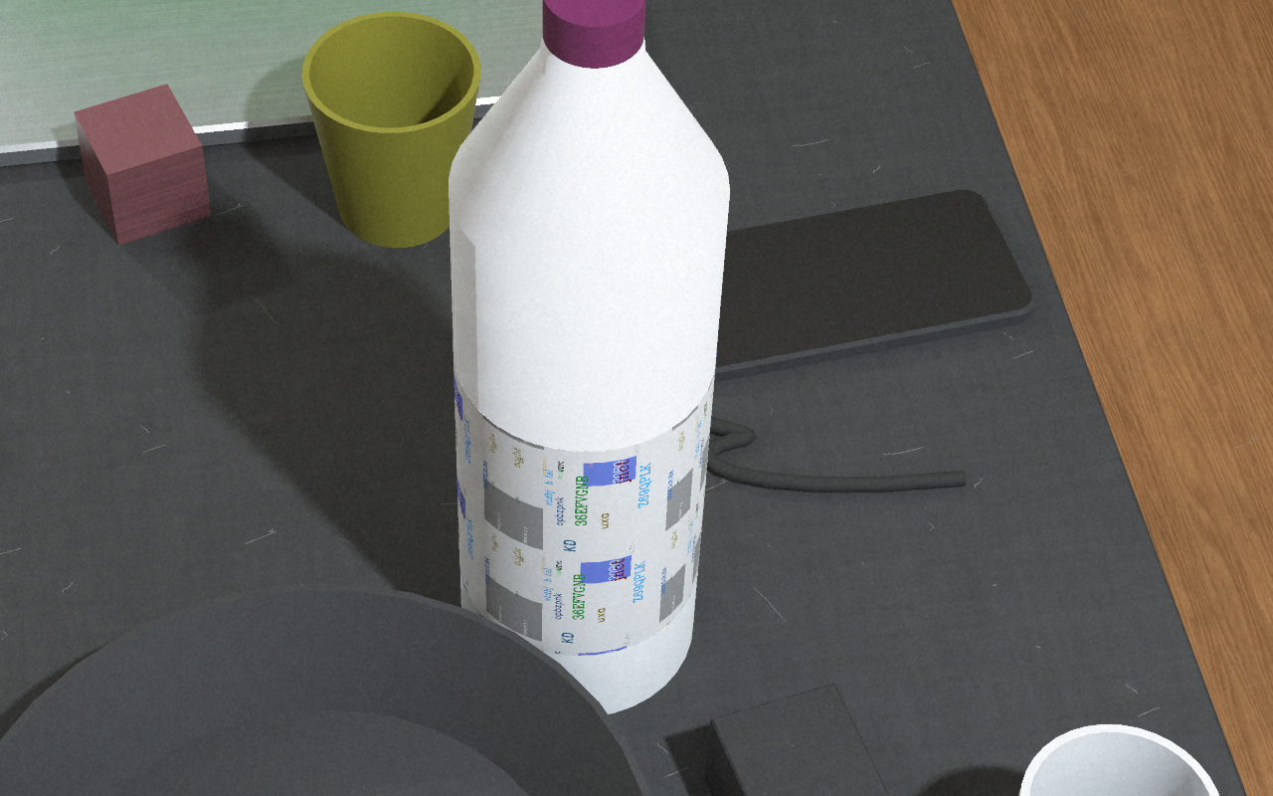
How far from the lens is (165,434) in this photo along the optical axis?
1045 millimetres

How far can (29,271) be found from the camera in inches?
43.31

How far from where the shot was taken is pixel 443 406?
105.9 centimetres

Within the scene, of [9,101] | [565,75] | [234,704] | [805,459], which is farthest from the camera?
[9,101]

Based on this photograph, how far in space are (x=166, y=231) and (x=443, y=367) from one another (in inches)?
5.60

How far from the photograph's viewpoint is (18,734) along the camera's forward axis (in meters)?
0.900

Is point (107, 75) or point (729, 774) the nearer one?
point (729, 774)

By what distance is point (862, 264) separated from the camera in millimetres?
1107

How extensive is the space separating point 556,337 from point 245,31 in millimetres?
433

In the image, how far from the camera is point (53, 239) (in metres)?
1.113

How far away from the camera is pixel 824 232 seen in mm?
1119

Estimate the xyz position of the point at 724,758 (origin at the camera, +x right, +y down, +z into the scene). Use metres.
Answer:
(0.031, 0.126, 0.913)

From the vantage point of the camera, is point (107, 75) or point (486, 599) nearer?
point (486, 599)

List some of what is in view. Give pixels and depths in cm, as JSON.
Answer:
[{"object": "bottle", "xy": [587, 352], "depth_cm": 81.0}, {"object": "cup", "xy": [387, 93], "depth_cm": 112.0}]

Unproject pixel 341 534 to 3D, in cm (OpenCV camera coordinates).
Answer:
(-11.5, 5.3, 101.6)

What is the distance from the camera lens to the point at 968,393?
107.3cm

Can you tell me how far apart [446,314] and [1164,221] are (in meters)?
1.031
